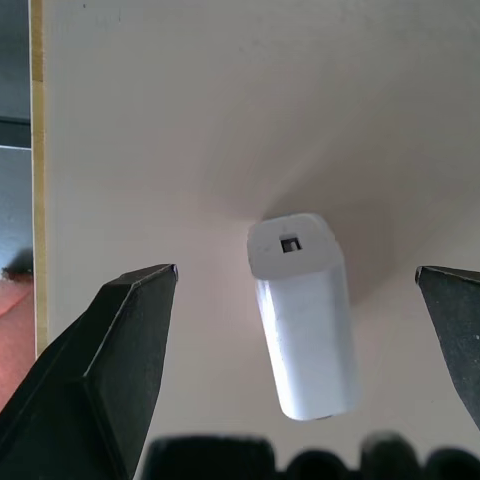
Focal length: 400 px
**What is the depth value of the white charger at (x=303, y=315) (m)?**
0.102 m from the camera.

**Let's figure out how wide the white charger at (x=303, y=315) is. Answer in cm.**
Probably around 2.4 cm.

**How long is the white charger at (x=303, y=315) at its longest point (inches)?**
About 2.4 in.

